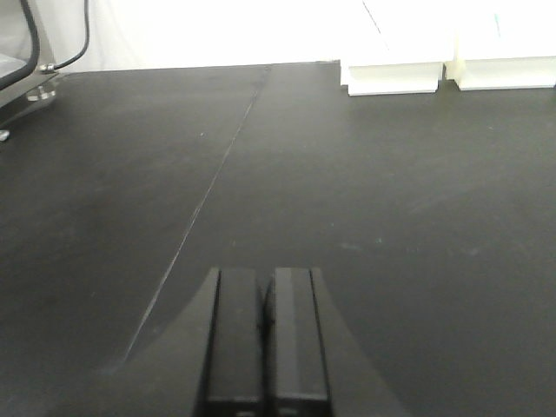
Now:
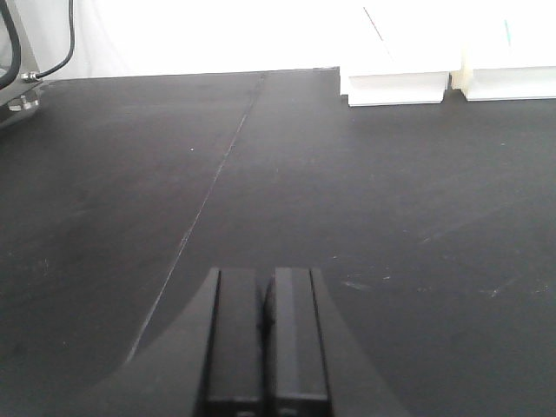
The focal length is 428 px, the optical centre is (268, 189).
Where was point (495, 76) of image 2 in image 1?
[487, 67]
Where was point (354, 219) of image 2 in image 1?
[351, 193]
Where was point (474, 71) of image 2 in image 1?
[466, 62]
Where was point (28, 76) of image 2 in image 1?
[46, 67]
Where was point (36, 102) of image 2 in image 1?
[52, 93]
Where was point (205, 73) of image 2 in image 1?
[212, 66]
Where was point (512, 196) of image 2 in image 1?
[496, 173]
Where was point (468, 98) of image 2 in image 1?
[461, 88]
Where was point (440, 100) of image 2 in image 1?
[434, 89]
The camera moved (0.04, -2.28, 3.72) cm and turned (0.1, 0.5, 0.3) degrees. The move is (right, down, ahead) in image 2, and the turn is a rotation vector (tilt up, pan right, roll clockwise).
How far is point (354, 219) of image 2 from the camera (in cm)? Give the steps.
Match in image 1: (351, 193)
Lens distortion: small
With the camera's turn undone = (351, 193) rotated by (-0.1, -0.5, -0.3) degrees = (347, 193)
Parallax in y = 193 − 219 = -26 px
Pixels from centre = 193 − 189 = 4 px
Depth = (focal length × move down − pixels from centre × move ahead) / parallax = (428 × (-2.28) − 4 × 3.72) / (-26) = (-975.84 − 14.88) / (-26) = -990.72 / (-26) = 38.1 cm
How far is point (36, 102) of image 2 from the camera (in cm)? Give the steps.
Match in image 1: (52, 93)
Lens distortion: small
With the camera's turn undone = (52, 93) rotated by (-0.1, -0.5, -0.3) degrees = (47, 95)
Parallax in x = 47 − 36 = 11 px
Pixels from centre = 47 − 268 = -221 px
Depth = (focal length × move right − pixels from centre × move ahead) / parallax = (428 × 0.04 − (-221) × 3.72) / 11 = (17.12 − (-822.12)) / 11 = 839.24 / 11 = 76.3 cm
